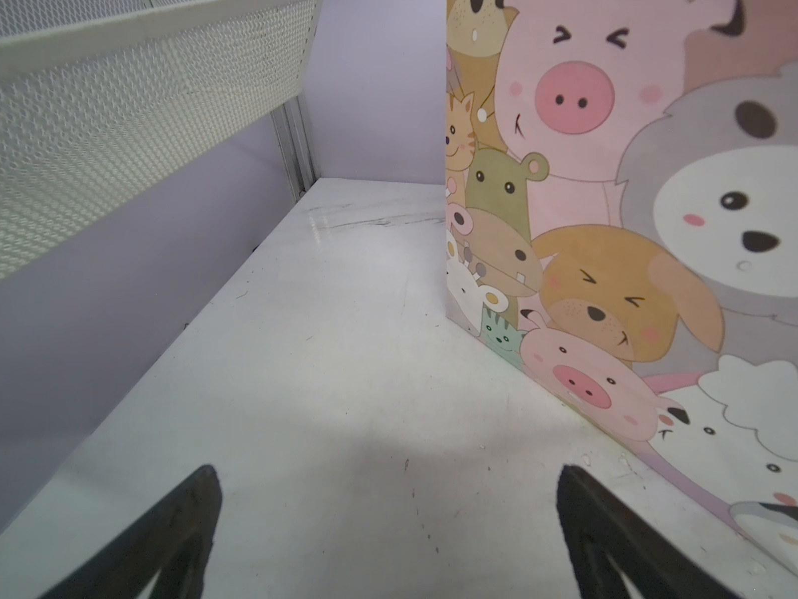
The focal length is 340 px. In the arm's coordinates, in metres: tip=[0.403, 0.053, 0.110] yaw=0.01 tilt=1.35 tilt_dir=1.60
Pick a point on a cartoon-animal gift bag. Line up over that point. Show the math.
Cartoon-animal gift bag: at (662, 136)
Spot straight below the gripper: (407, 581)
Error right in the image ~ 0.084 m
Error up in the image ~ 0.057 m
Image right, in the arm's axes = (cos(yaw), sin(yaw)) = (cos(0.01), sin(0.01)) = (1.000, 0.010)
Image up, in the arm's axes = (-sin(yaw), cos(yaw)) = (-0.010, 1.000)
Move = error right * image right + error up * image up = 0.084 * (1.000, 0.010) + 0.057 * (-0.010, 1.000) = (0.083, 0.058) m
New position = tip + move = (0.403, 0.053) + (0.083, 0.058) = (0.486, 0.111) m
Distance to move = sqrt(0.083**2 + 0.058**2) = 0.101 m
Lined up before the move (within 0.02 m)? 0.101 >= 0.02, so no
